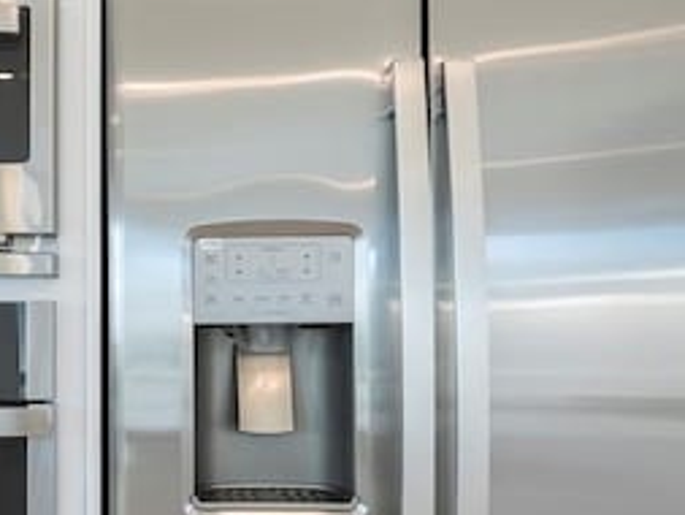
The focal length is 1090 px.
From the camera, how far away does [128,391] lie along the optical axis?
116 centimetres

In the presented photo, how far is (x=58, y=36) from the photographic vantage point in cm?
125

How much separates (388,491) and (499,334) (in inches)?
8.2

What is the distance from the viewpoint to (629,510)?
124 cm

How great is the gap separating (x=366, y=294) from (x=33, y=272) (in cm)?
38

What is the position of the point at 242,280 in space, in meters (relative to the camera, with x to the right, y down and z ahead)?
(-0.11, 0.03, 1.18)

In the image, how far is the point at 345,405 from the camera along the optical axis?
1240 mm

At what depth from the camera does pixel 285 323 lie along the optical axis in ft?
3.93

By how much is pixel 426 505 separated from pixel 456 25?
1.71 ft

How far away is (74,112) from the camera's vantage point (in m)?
1.24

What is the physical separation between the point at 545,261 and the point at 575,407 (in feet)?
0.53

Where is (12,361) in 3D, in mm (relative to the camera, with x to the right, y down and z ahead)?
(-373, 117, 1192)

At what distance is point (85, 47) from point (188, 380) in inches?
16.0

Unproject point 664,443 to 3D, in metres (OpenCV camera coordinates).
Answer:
(0.35, 0.21, 1.25)

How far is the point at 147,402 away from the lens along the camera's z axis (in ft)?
3.82

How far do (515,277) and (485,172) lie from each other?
0.12m

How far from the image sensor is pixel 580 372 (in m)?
1.23

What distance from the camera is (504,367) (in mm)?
1219
